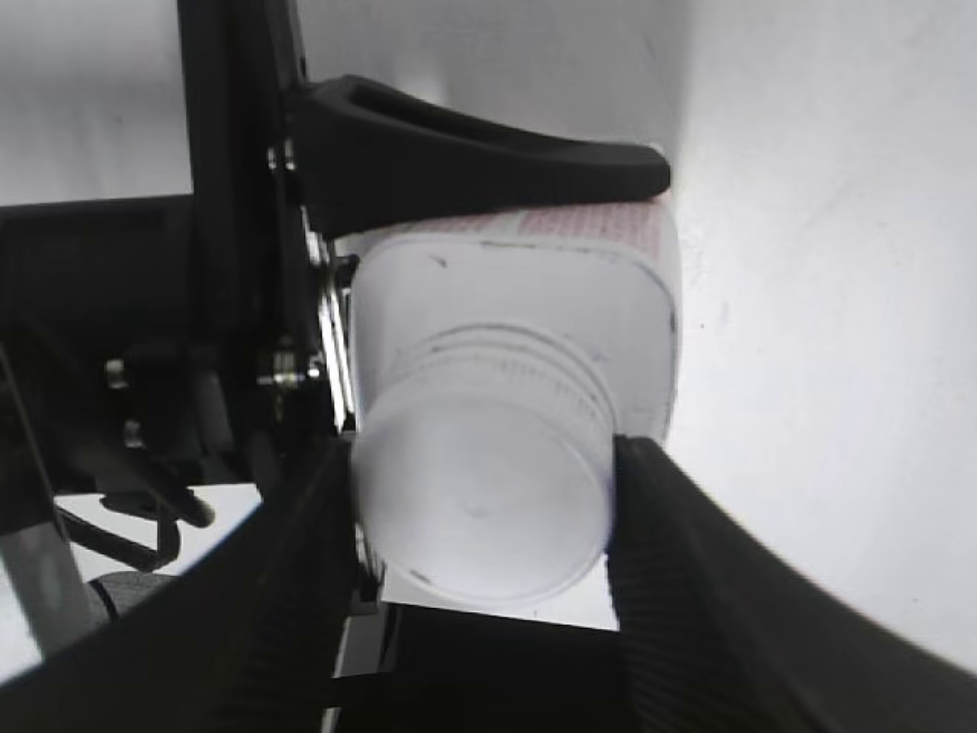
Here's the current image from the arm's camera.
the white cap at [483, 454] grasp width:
0.036 m.
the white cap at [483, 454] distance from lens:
0.100 m.
